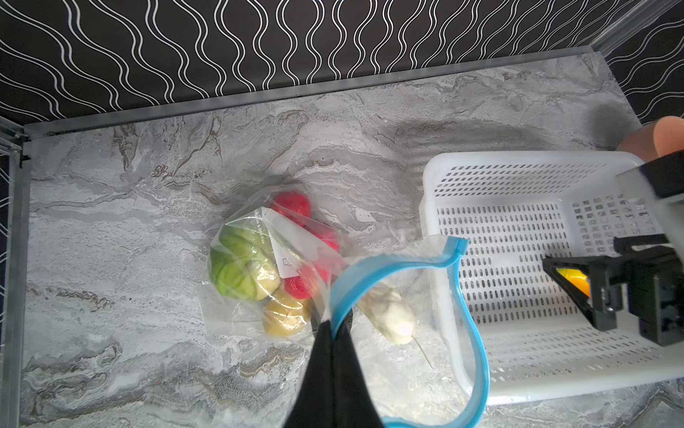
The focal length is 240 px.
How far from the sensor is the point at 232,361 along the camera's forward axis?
317mm

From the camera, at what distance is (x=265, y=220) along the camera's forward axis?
0.28 m

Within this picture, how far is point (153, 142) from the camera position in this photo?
14.83 inches

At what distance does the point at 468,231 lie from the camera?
0.40 metres

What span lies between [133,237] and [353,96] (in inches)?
15.95

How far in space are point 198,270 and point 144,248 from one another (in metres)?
0.08

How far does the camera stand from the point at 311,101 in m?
0.43

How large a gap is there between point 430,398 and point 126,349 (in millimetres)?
409

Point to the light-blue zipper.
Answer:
(342, 296)

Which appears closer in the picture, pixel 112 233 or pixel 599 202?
pixel 112 233

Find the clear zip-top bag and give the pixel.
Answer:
(407,370)

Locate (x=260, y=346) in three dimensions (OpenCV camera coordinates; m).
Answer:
(-0.103, 0.185, 0.325)

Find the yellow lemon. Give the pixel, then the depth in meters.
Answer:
(285,315), 0.289 meters

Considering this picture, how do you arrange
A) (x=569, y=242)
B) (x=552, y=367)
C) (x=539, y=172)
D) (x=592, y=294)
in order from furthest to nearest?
(x=569, y=242)
(x=539, y=172)
(x=552, y=367)
(x=592, y=294)

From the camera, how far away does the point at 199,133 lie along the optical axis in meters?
0.39

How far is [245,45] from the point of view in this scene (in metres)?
0.37

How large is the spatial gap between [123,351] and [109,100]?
1.160 feet

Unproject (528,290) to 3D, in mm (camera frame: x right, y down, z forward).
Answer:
(311, 137, 386)

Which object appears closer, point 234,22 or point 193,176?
point 234,22

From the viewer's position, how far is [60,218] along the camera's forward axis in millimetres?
334

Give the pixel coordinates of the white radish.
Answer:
[392,315]

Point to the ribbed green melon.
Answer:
[237,266]
